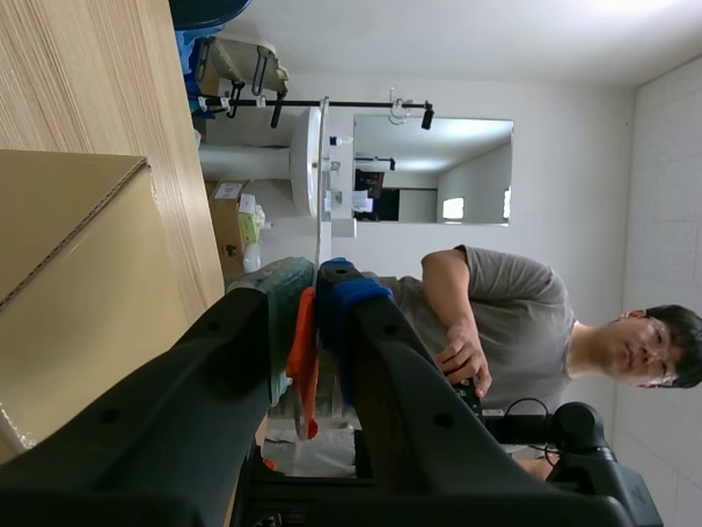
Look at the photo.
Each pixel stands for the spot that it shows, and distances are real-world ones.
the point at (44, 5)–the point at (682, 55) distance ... 2.43 m.
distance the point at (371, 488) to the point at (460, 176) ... 2.17 m.
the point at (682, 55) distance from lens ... 1.91 m.
